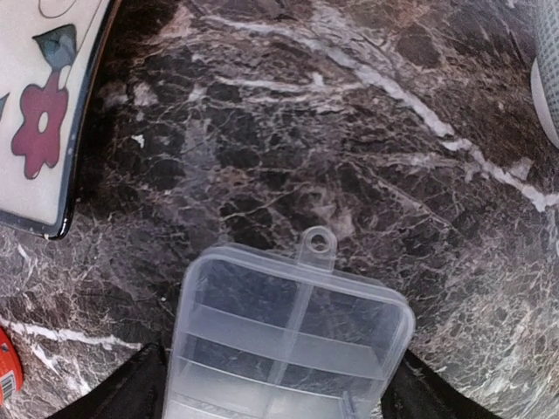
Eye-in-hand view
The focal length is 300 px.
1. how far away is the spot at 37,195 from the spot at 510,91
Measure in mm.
176
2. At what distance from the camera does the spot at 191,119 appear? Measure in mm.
93
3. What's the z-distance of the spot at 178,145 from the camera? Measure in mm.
94
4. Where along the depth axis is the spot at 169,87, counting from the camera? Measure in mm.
92
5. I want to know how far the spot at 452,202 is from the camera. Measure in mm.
88
